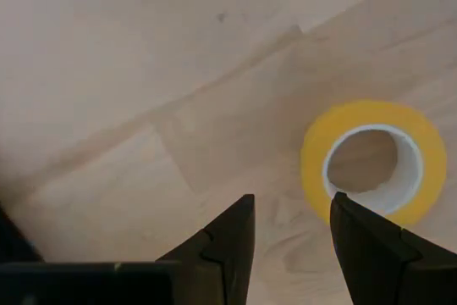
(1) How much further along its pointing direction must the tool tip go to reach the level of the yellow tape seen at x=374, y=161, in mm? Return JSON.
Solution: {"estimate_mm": 42}
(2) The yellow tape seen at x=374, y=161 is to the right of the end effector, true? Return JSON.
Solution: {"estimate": true}
